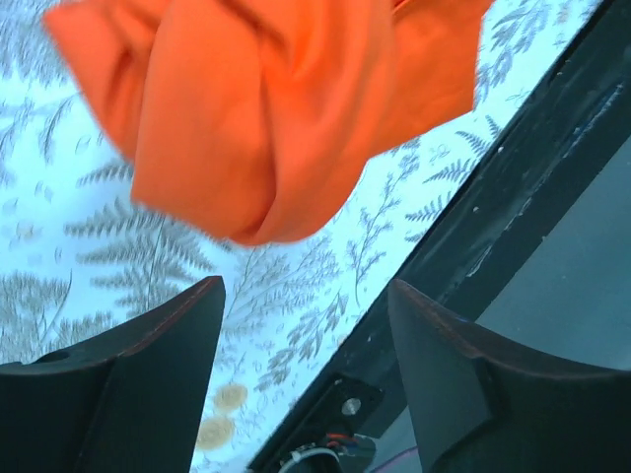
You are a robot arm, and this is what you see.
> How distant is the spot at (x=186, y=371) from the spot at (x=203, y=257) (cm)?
approximately 15.7 cm
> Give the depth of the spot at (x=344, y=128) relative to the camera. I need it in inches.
approximately 6.4 in
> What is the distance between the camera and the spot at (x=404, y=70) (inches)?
approximately 8.4 in
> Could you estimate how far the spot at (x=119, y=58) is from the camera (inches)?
approximately 7.1 in
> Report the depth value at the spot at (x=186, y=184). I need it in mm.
approximately 176 mm
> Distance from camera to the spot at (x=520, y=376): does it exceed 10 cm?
no
